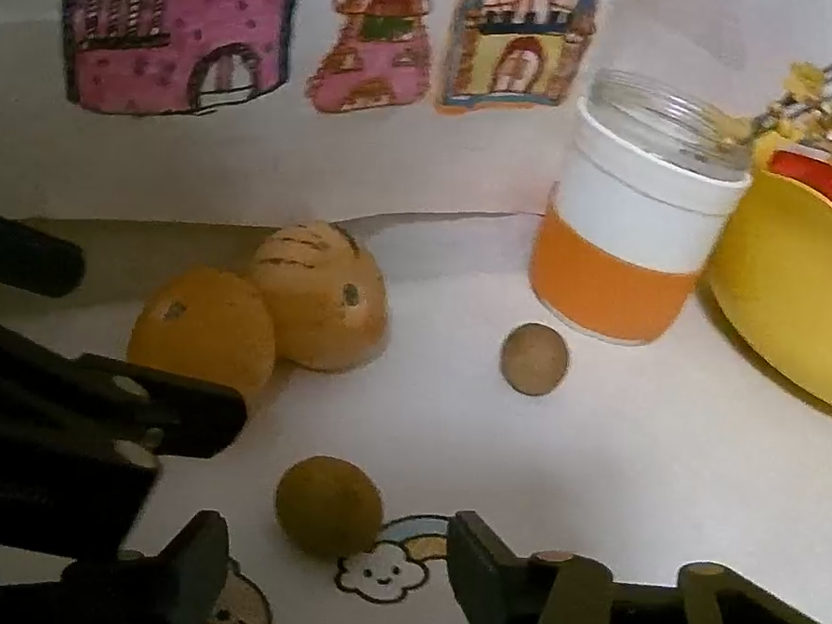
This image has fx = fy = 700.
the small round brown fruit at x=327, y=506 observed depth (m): 0.178
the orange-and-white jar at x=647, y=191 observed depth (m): 0.255
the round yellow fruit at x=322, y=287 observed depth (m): 0.221
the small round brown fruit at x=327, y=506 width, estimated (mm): 28
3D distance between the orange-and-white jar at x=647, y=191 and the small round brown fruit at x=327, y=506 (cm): 18.2
